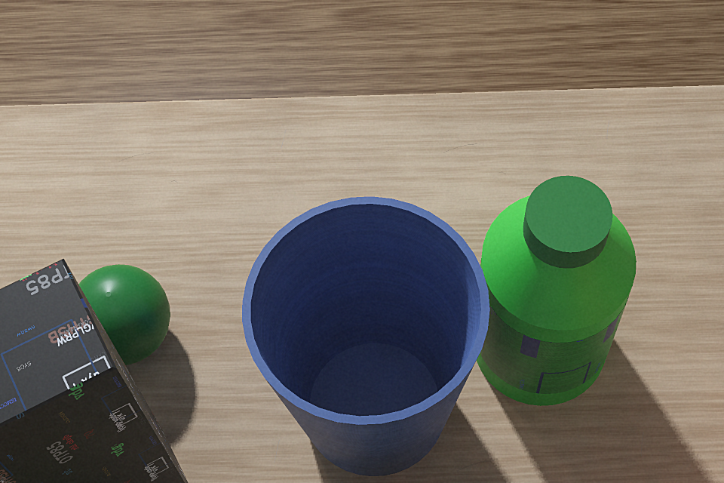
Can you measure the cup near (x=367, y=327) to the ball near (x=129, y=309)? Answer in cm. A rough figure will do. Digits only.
10
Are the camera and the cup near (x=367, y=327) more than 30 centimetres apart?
Yes
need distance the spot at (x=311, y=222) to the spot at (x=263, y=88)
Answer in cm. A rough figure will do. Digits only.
104
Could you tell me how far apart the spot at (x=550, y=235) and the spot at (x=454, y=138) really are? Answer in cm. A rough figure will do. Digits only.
17
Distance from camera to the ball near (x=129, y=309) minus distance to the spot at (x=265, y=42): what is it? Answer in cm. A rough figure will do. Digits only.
-99
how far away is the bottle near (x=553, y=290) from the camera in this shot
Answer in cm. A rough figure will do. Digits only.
46
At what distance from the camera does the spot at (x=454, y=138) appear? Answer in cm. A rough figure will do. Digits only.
60
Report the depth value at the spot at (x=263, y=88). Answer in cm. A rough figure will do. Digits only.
148
